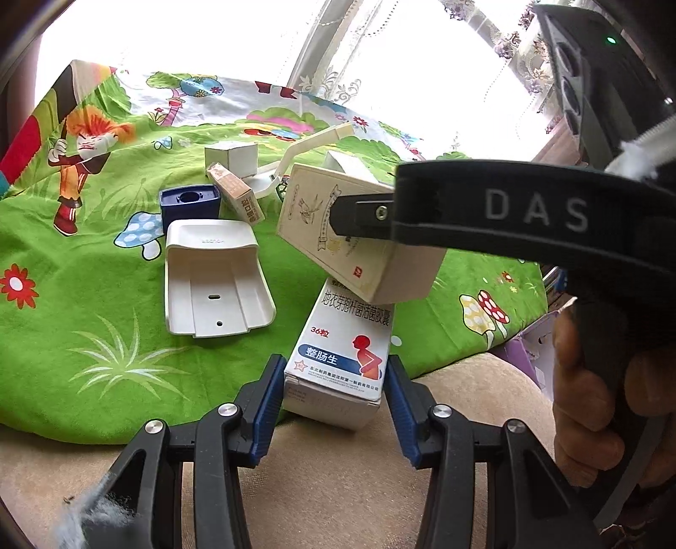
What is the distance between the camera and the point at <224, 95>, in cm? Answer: 39.0 cm
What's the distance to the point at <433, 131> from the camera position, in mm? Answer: 671 mm
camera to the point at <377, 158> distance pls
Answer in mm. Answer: 516 mm
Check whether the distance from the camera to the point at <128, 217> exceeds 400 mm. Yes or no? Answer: no
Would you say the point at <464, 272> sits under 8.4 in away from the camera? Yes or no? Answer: no
